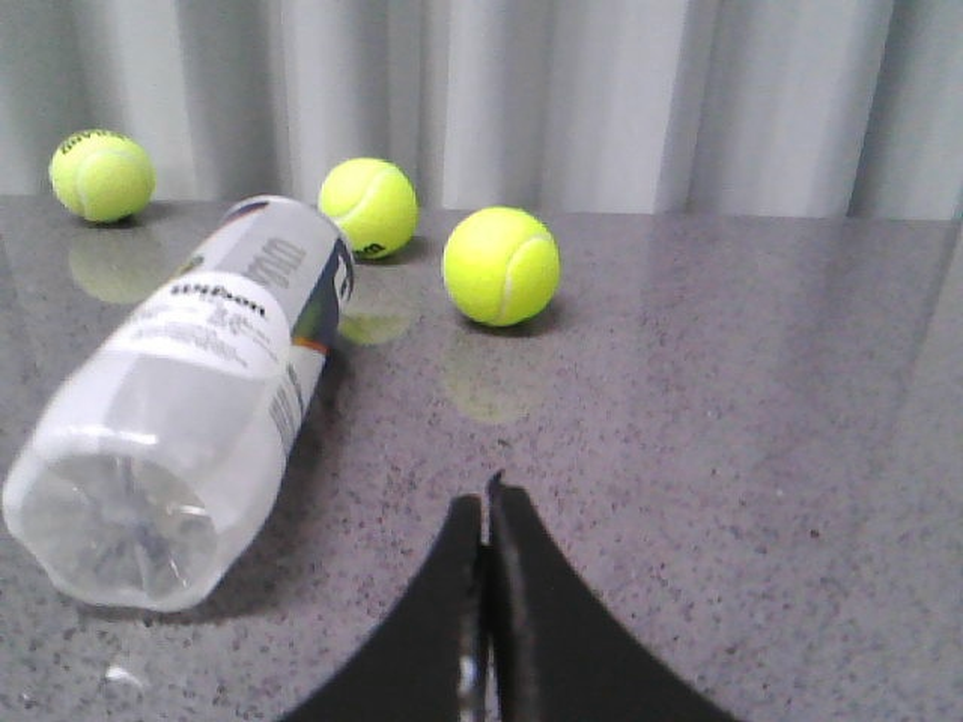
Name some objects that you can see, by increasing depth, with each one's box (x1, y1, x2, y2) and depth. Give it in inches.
1. white plastic bottle: [3, 196, 354, 611]; 8.1 in
2. yellow tennis ball: [442, 206, 561, 326]; 15.4 in
3. yellow tennis ball: [317, 158, 418, 259]; 19.5 in
4. yellow tennis ball: [50, 129, 155, 223]; 21.0 in

